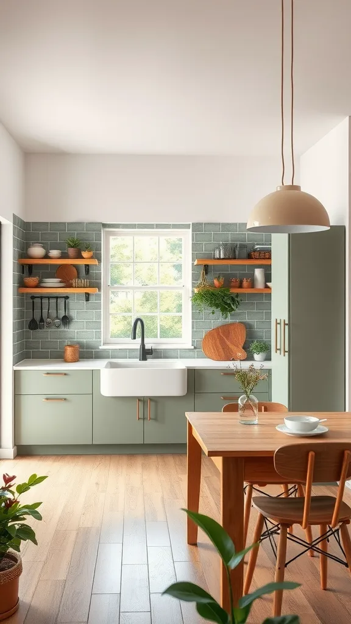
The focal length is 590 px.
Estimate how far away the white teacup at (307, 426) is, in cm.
289.5
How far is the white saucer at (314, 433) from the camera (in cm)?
288.3
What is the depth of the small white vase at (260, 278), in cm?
595.3
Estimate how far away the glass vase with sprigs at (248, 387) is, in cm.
317.8
